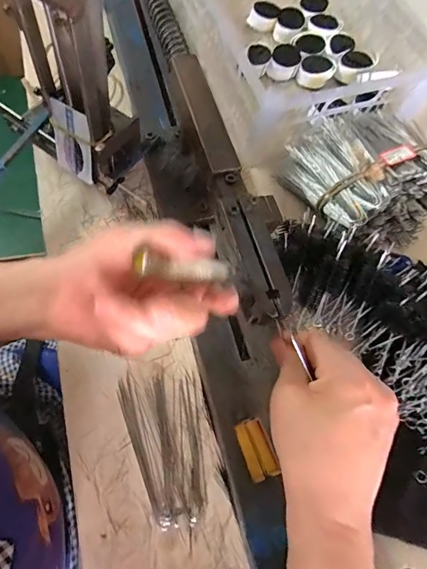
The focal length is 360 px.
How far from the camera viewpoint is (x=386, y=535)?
400 mm

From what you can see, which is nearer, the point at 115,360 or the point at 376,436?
the point at 376,436

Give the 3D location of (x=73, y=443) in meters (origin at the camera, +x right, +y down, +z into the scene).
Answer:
(-0.162, 0.177, 0.385)

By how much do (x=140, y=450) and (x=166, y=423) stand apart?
4.0 centimetres

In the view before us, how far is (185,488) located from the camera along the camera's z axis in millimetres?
389

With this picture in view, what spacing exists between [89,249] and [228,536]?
0.34 meters

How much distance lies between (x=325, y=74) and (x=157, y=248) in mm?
533

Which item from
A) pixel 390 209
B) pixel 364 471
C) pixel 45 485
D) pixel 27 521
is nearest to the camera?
pixel 364 471

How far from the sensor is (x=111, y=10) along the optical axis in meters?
0.61

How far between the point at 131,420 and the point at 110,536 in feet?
0.37

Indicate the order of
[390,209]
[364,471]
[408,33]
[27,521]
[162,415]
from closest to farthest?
[364,471]
[27,521]
[162,415]
[390,209]
[408,33]

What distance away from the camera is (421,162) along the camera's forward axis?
0.49 metres

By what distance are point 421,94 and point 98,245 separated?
534 mm

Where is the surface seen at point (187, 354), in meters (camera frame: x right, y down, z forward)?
(-0.039, 0.084, 0.439)

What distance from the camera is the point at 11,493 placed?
25.1 centimetres

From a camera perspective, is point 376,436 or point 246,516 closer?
point 376,436

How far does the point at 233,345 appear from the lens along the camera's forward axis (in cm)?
40.6

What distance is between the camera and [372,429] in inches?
9.07

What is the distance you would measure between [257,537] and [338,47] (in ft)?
2.27

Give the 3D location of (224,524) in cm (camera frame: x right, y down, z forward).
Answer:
(0.3, 24.8, 38.7)

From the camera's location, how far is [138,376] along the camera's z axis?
0.42 meters

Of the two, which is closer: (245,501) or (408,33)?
(245,501)
